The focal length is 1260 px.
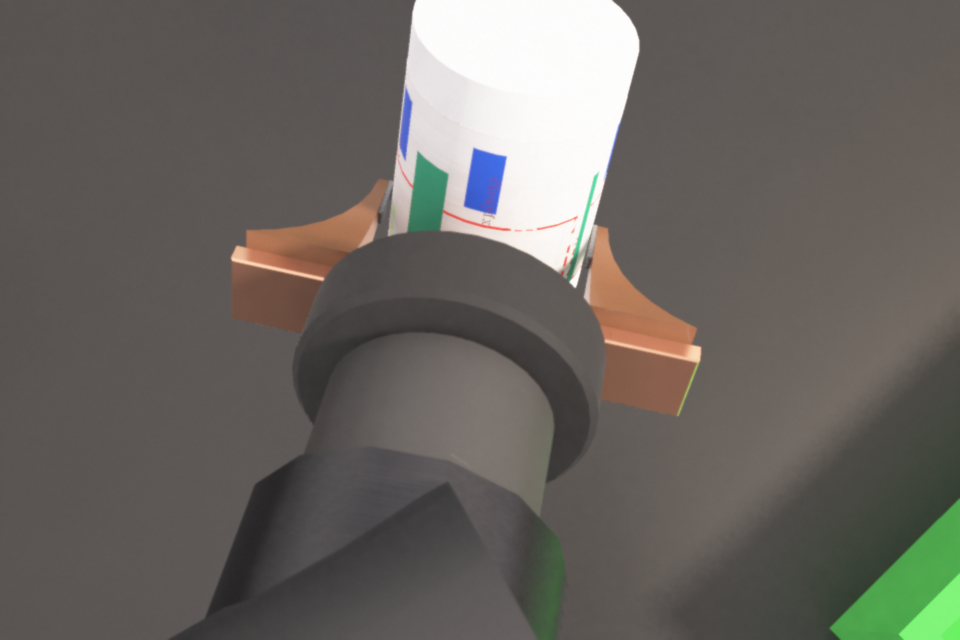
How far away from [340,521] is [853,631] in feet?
1.422

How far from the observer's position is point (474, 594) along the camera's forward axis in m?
0.219

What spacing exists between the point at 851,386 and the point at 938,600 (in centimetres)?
16.6

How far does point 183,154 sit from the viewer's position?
728mm

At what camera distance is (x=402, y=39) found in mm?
740

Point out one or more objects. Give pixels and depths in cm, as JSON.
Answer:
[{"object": "bottle", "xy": [512, 121], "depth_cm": 33.1}]

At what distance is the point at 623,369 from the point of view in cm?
34.8

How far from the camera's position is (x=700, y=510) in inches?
26.70

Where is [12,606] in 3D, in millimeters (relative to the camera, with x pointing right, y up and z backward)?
(-250, -153, -674)

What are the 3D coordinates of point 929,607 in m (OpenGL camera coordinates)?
(0.195, -0.125, -0.549)

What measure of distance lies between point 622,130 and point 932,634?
0.324m

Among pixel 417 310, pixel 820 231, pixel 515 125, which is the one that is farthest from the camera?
pixel 820 231

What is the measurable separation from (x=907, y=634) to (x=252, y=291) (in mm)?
347

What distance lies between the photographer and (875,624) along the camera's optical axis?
1.947ft

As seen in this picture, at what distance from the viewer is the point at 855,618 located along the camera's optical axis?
636mm

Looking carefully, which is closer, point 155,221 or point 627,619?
point 627,619

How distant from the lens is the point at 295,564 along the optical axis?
25.6 cm

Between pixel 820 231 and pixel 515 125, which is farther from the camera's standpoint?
pixel 820 231
